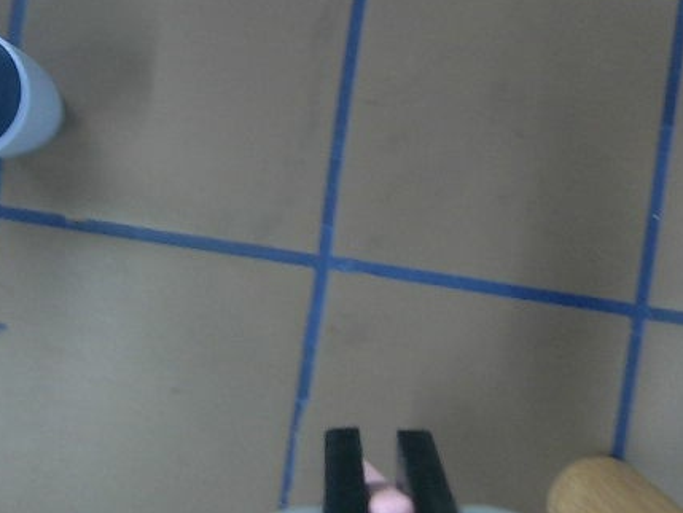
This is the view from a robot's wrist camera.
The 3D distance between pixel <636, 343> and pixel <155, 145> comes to 382 millimetres.
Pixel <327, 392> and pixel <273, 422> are 46 millimetres apart.
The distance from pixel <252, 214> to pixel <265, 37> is 129 millimetres.
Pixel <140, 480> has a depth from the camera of 554 millimetres.
